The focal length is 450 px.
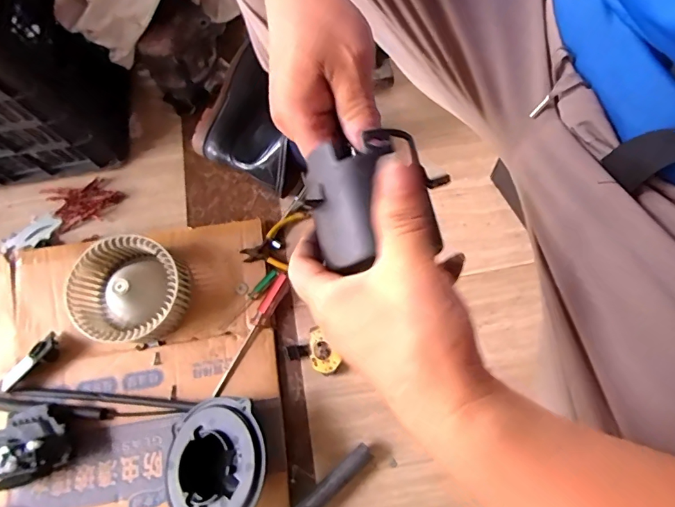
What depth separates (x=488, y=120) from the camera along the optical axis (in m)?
0.359

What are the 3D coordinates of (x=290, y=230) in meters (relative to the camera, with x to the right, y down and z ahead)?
(-0.073, -0.037, 0.724)

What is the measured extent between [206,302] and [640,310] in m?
0.589

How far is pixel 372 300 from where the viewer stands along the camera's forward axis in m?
0.206

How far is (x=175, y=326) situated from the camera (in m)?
0.680

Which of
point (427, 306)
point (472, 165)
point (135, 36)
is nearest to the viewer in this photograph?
point (427, 306)

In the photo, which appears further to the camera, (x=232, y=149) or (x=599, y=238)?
(x=232, y=149)

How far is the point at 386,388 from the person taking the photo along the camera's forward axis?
197mm

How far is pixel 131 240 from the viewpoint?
64.9 cm

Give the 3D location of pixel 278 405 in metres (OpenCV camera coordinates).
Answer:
(-0.082, 0.217, 0.649)

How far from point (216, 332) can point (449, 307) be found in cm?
54.0

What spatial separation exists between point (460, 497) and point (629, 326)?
44.1 cm

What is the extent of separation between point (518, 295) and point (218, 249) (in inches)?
18.31

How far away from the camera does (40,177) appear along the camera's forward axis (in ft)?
2.562

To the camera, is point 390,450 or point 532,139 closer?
point 532,139

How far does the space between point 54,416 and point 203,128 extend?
452 millimetres

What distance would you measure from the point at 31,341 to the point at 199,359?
239 mm

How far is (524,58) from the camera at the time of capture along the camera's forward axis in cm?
34.0

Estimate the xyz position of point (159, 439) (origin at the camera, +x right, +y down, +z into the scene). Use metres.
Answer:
(-0.241, 0.255, 0.641)

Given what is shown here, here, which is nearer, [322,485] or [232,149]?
[322,485]

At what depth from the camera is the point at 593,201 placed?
0.289 metres

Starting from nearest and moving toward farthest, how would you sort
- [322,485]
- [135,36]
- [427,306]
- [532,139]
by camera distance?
[427,306] → [532,139] → [322,485] → [135,36]

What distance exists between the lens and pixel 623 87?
27.4cm
